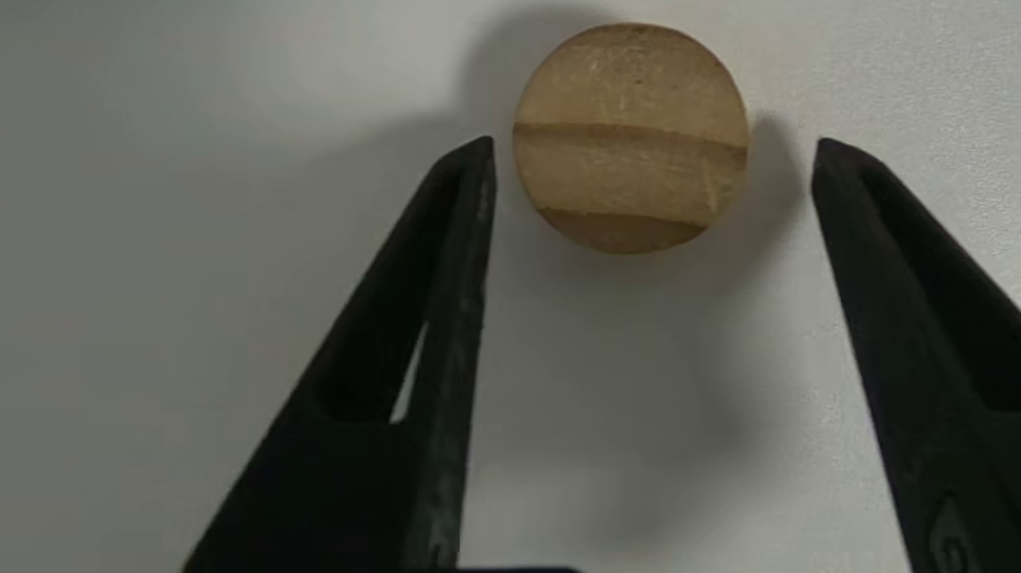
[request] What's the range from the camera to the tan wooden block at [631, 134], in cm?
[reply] 12.0
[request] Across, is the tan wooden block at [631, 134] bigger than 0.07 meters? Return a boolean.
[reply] False
